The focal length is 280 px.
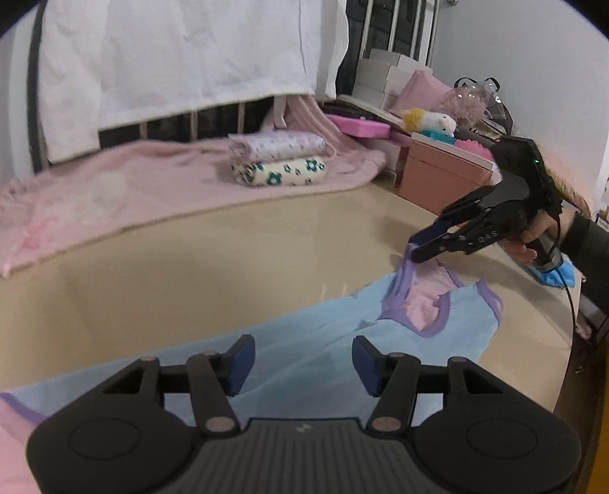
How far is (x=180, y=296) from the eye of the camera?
258mm

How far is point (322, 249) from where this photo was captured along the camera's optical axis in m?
0.359

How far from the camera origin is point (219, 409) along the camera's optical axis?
0.066 m

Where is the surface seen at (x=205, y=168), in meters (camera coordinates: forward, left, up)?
(0.545, 0.209, 0.226)

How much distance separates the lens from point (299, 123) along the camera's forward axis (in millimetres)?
656

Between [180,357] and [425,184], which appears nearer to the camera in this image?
[180,357]

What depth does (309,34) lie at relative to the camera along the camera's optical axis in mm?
539

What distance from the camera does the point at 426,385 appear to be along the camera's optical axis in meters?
0.091

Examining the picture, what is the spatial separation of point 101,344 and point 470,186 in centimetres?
60.7

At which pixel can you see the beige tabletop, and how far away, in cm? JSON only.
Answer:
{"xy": [190, 258], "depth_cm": 31.2}

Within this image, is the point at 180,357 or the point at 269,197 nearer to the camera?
the point at 180,357

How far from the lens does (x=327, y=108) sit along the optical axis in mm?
691

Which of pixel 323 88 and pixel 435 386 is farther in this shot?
pixel 323 88

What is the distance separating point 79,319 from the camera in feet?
0.689

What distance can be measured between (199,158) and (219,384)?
0.627 metres

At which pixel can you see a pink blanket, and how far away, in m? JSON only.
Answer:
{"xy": [114, 198], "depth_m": 0.355}

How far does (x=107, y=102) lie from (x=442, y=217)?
0.671 m

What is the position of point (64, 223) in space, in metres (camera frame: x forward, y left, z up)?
(0.316, 0.373, 0.081)

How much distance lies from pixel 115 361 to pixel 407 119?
67.3 centimetres
